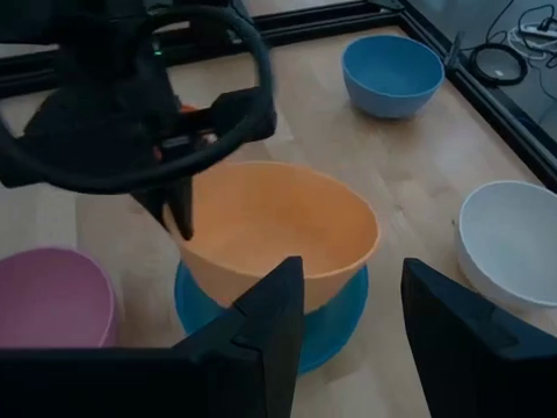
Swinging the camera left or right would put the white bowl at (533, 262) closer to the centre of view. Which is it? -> Right
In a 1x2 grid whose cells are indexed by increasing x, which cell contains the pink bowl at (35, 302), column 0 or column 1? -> Column 0
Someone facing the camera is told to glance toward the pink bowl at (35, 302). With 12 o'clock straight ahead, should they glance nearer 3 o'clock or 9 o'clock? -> 3 o'clock
